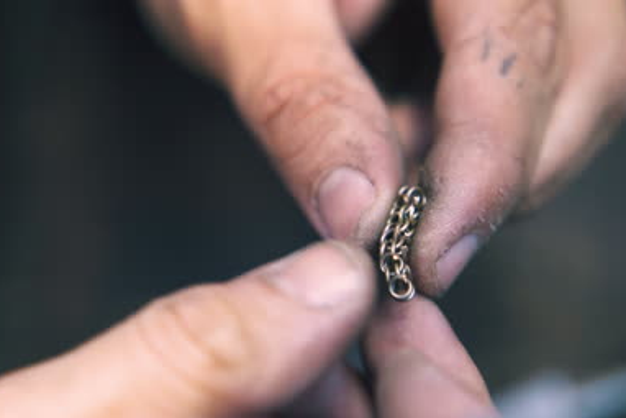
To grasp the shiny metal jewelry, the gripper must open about 5 millimeters.
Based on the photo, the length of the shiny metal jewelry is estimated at 18 millimeters.
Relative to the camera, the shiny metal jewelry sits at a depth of 165 millimeters.
